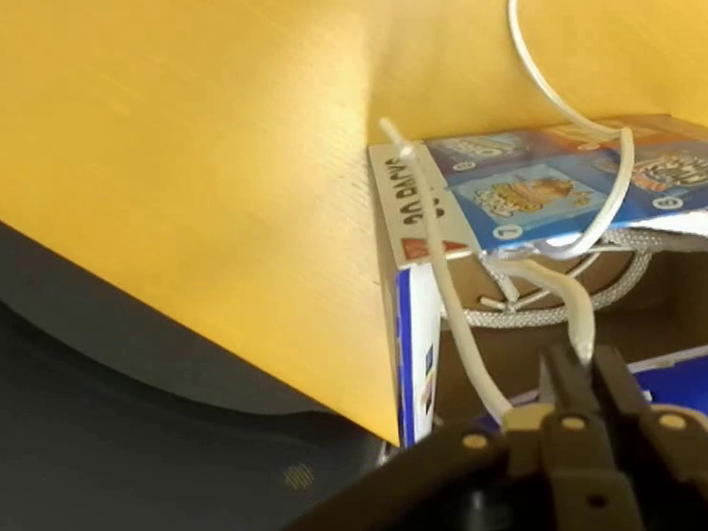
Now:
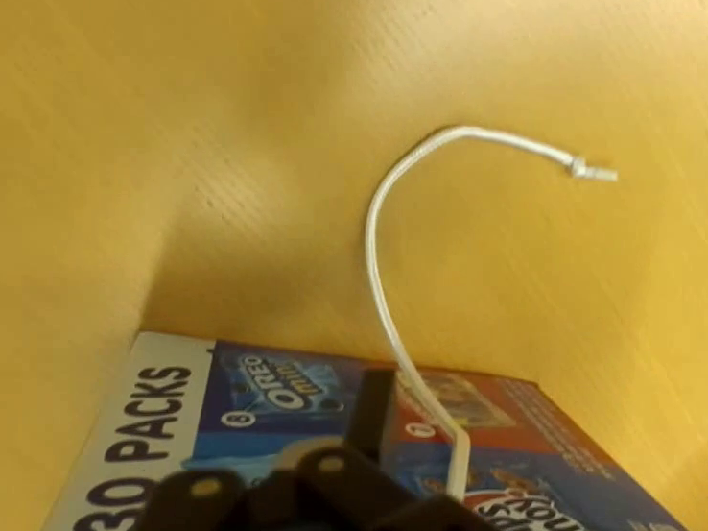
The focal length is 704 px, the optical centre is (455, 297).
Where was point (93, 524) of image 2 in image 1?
[413, 219]
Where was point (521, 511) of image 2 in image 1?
[674, 164]
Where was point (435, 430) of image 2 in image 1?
[599, 144]
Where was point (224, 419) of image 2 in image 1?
[455, 168]
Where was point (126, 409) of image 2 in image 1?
[391, 178]
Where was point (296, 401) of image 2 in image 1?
[496, 151]
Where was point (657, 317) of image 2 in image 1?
out of view
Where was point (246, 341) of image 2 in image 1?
[442, 134]
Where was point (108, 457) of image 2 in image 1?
[398, 197]
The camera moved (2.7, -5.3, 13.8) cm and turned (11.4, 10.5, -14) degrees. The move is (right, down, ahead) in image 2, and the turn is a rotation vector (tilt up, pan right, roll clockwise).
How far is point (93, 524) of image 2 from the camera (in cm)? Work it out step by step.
Same point in image 1: (413, 219)
Lens distortion: small
Corrected for the turn = (413, 219) rotated by (-11.4, -10.5, 14) degrees = (285, 334)
Parallax in x = 285 - 93 = 192 px
Pixels from centre = 285 - 455 = -170 px
Depth = (focal length * move right - pixels from centre * move ahead) / parallax = (704 * 2.7 - (-170) * 13.8) / 192 = (1900.8 - (-2346)) / 192 = 4246.8 / 192 = 22.1 cm
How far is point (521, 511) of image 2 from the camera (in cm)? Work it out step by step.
Same point in image 1: (674, 164)
Lens distortion: small
Corrected for the turn = (674, 164) rotated by (-11.4, -10.5, 14) degrees = (545, 346)
Parallax in y = 346 - 511 = -165 px
Pixels from centre = 346 - 297 = 49 px
Depth = (focal length * move down - pixels from centre * move ahead) / parallax = (704 * (-5.3) - 49 * 13.8) / (-165) = (-3731.2 - 676.2) / (-165) = -4407.4 / (-165) = 26.7 cm
